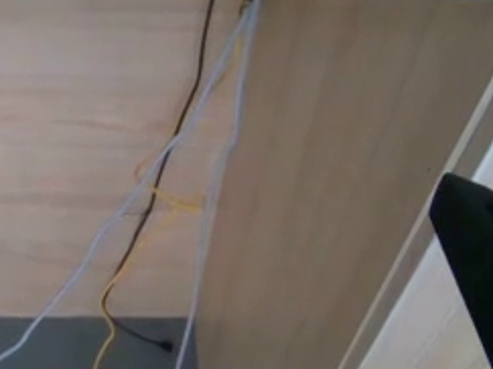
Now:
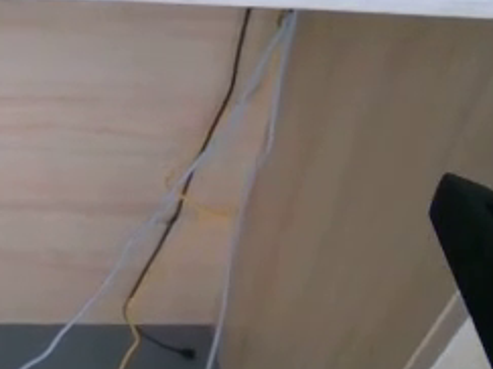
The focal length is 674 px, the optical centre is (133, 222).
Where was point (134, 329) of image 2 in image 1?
[111, 322]
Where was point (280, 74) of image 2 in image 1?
[245, 64]
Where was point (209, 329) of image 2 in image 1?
[184, 321]
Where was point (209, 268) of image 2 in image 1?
[185, 260]
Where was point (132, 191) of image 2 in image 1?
[105, 183]
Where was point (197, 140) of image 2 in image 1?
[167, 132]
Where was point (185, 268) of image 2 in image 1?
[161, 260]
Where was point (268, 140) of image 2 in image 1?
[236, 131]
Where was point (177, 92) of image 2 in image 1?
[145, 83]
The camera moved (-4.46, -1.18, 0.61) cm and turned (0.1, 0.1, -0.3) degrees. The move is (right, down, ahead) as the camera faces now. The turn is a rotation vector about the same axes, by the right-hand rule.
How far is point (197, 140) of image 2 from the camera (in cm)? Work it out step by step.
Match in image 1: (167, 132)
Lens distortion: small
Without the rotation = (167, 132) rotated by (-0.1, -0.1, 0.3) degrees = (166, 133)
Parallax in x = 166 - 197 = -31 px
Pixels from centre = 166 - 133 = 33 px
Depth = (focal length × move right - pixels from centre × move ahead) / parallax = (674 × (-4.46) - 33 × 0.61) / (-31) = (-3006.04 - 20.13) / (-31) = -3026.17 / (-31) = 97.6 cm
